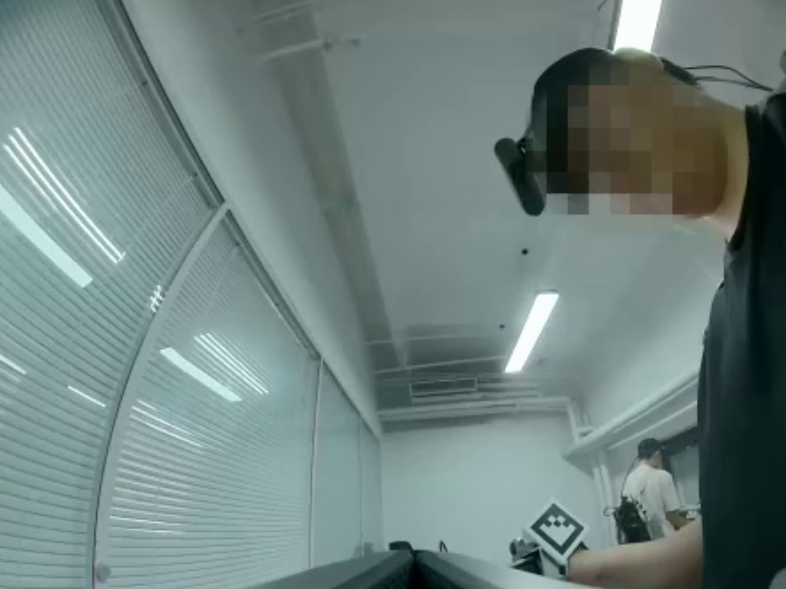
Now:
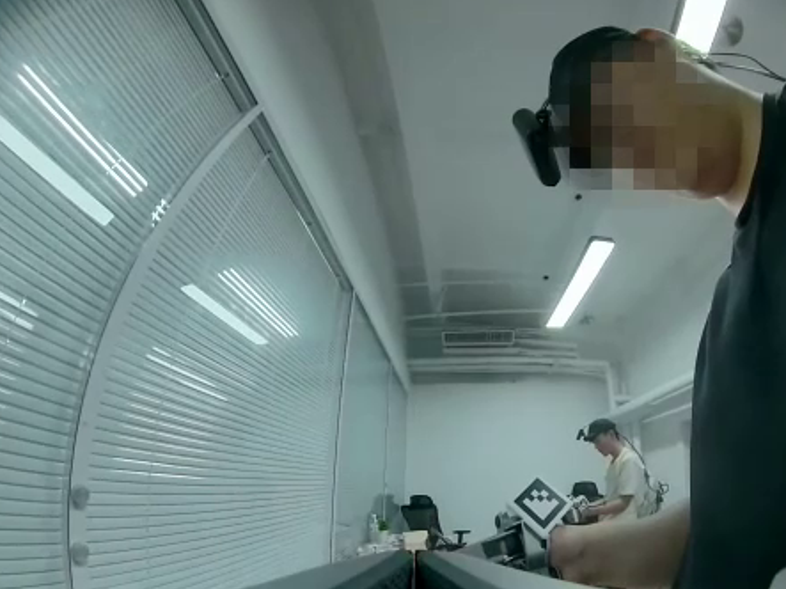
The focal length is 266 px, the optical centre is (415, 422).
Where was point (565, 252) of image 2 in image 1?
[516, 304]
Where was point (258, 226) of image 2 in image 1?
[231, 314]
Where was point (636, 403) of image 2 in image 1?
[598, 433]
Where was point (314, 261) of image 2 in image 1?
[283, 335]
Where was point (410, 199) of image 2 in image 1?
[372, 263]
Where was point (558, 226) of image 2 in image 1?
[508, 280]
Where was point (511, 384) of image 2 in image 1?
[478, 425]
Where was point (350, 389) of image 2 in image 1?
[320, 447]
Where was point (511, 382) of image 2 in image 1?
[478, 423]
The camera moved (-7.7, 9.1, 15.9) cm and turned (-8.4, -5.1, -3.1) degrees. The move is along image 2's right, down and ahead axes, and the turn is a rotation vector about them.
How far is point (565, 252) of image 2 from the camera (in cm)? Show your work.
Same point in image 1: (516, 304)
Lens distortion: too large to triangulate
Depth ≈ 239.1 cm
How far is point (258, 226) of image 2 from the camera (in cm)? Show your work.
Same point in image 1: (231, 314)
Lens distortion: too large to triangulate
Depth ≈ 75.8 cm
